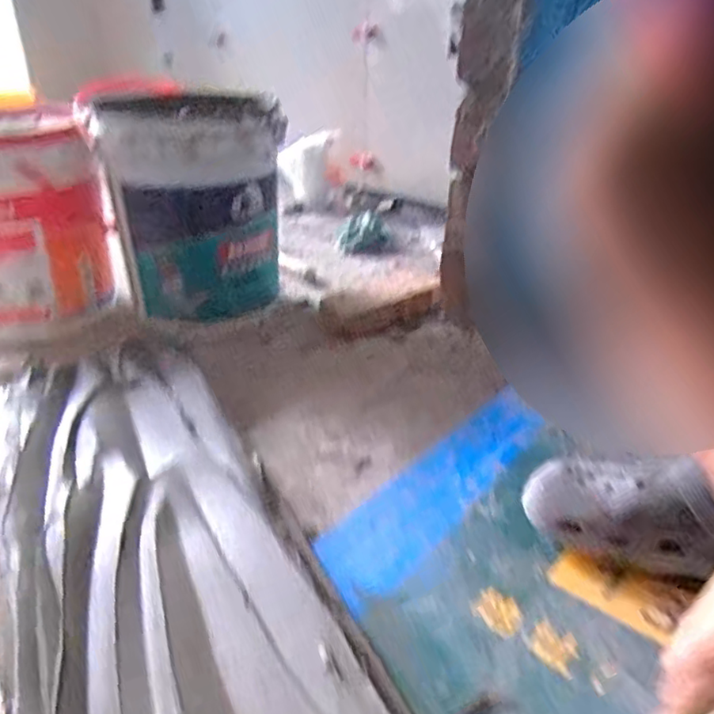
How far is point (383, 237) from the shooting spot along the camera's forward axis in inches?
59.05

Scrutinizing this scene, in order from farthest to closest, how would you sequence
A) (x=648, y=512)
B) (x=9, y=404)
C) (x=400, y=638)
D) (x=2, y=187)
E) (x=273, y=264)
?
(x=273, y=264), (x=2, y=187), (x=9, y=404), (x=648, y=512), (x=400, y=638)

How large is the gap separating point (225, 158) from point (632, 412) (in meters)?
0.662

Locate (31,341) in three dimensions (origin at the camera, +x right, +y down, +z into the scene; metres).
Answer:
(-0.549, -0.026, 1.058)

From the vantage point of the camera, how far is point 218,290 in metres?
1.074

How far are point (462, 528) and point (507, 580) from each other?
6.9 cm

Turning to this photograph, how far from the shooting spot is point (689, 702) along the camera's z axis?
25.9 cm

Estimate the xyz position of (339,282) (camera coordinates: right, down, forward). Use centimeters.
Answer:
(-3.8, -15.6, 132.7)

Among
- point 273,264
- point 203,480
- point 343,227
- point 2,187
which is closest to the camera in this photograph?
point 203,480

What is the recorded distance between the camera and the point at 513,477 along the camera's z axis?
2.108 feet

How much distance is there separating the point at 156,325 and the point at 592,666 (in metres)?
0.838

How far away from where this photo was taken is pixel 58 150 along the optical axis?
93.3 cm

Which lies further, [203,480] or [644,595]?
[203,480]

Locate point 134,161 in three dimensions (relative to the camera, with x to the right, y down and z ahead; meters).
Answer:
(-0.332, -0.292, 0.939)

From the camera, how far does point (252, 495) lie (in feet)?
1.996

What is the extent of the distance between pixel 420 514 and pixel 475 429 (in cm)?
15.4

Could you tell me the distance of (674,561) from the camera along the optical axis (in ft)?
1.677

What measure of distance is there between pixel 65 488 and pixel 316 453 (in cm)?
26.8

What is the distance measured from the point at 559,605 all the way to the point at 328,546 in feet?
0.646

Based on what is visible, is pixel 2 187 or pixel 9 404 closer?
pixel 9 404

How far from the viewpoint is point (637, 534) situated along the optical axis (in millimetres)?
523

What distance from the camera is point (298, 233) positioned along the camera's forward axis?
1530 mm

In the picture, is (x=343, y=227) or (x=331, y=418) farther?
(x=343, y=227)
